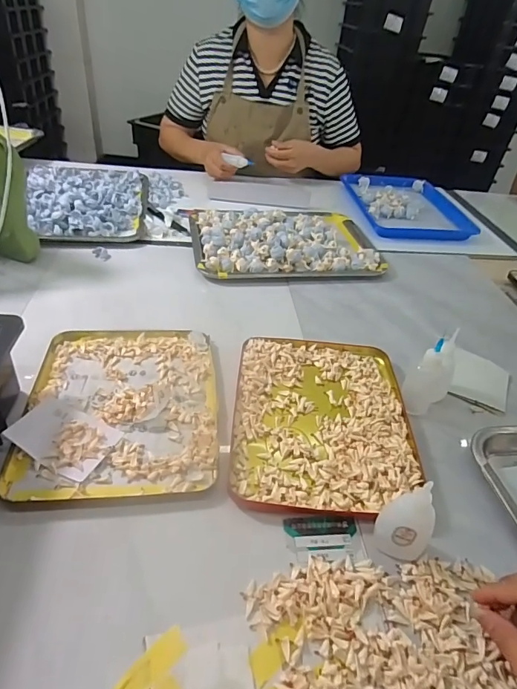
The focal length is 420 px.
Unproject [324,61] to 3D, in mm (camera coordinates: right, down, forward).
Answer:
(162, -697, 1026)

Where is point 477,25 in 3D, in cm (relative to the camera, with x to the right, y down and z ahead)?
(104.3, -152.1, 198.9)

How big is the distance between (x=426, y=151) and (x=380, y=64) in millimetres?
498

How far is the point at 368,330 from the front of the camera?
0.636m

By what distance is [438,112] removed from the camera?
2.111 m

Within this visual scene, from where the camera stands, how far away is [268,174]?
1.052m

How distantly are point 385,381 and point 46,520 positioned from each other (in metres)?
0.402

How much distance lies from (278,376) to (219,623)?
27.7cm

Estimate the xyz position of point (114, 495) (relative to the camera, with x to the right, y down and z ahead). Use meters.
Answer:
(-0.134, 0.141, 0.389)

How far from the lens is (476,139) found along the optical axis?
2.152 meters

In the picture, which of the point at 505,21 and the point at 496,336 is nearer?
the point at 496,336

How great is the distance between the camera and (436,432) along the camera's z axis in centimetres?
48.9

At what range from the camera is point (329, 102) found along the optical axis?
1056 millimetres

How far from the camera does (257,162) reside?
103.9 cm

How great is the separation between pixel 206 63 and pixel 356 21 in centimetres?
127.8

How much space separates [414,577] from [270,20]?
1.085m

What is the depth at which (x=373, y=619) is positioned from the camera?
334mm

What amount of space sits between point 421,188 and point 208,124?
0.580 m

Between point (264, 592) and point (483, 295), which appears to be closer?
point (264, 592)

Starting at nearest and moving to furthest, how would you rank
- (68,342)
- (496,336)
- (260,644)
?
(260,644) < (68,342) < (496,336)

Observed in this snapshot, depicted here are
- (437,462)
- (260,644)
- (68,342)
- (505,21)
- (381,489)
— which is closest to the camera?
(260,644)

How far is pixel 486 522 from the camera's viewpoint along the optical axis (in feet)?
1.340

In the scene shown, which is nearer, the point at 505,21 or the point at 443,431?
the point at 443,431
